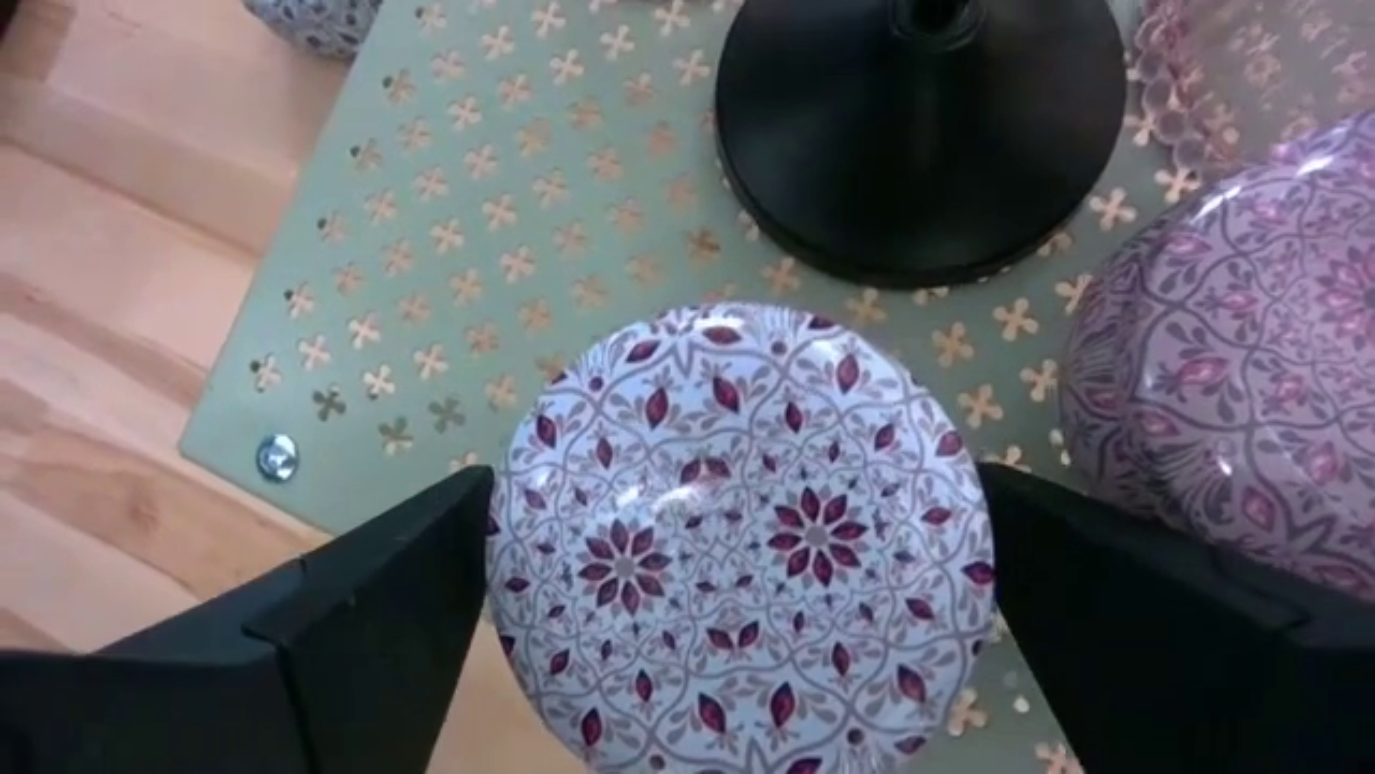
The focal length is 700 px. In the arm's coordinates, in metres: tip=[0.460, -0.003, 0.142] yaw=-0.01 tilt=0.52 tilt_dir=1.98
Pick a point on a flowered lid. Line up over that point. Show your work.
Flowered lid: pixel (740, 536)
Going straight down, the gripper lands at: (750, 502)
Gap right in the picture ≈ 0.003 m
Gap up in the picture ≈ -0.003 m
Picture right, in the arm's axes = (cos(yaw), sin(yaw)) = (cos(-0.01), sin(-0.01)) = (1.000, -0.010)
Picture up, in the arm's axes = (-sin(yaw), cos(yaw)) = (0.010, 1.000)
Move = gap right × picture right + gap up × picture up = 0.003 × (1.000, -0.010) + (-0.003) × (0.010, 1.000) = (0.003, -0.003) m
New position = tip + move = (0.460, -0.003) + (0.003, -0.003) = (0.463, -0.006) m
Length of the move = √(0.003² + (-0.003)²) = 0.004 m
Lined up before the move (within 0.02 m)? 0.004 < 0.02, so yes
